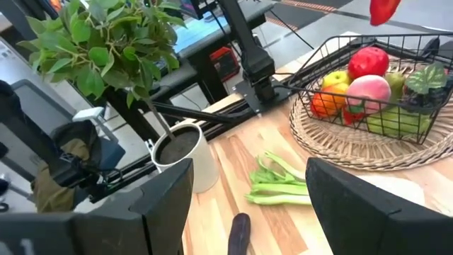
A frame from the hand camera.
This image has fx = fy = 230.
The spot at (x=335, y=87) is 9.6 cm above the table.
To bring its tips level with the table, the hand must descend 35.5 cm.
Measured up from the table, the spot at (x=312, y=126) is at 0.0 cm.
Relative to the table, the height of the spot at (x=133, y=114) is 19.7 cm.
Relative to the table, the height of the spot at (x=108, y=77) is 36.0 cm.
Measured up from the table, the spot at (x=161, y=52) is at 33.6 cm.
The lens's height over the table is 43.8 cm.
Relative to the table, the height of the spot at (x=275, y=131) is 0.0 cm.
